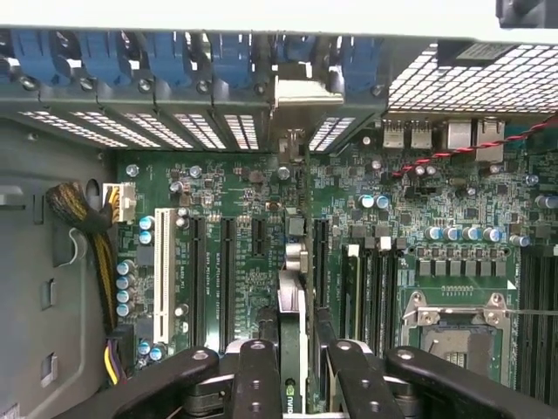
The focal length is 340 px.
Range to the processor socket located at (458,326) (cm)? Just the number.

23.2

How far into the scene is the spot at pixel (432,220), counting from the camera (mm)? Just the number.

232

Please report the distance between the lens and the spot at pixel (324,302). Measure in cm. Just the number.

22.7

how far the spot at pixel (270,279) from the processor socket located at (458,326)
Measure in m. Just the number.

0.132

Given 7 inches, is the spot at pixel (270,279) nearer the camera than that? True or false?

false

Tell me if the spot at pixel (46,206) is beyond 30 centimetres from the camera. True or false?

false

